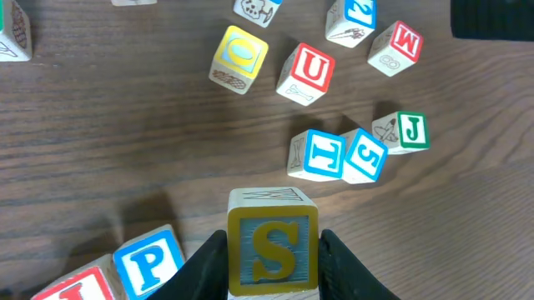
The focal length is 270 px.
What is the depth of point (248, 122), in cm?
20.4
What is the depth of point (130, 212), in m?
0.169
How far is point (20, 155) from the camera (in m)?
0.156
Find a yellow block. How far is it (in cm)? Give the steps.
Pixel: (242, 50)
Edge pixels: (221, 41), (262, 62)
Size in pixels = sqrt((262 - 221)^2 + (62 - 41)^2) = 46 px
Actual size: about 3.0 cm
Depth = focal length * actual size / size in pixels = 270 * 3.0 / 46 = 17.6 cm
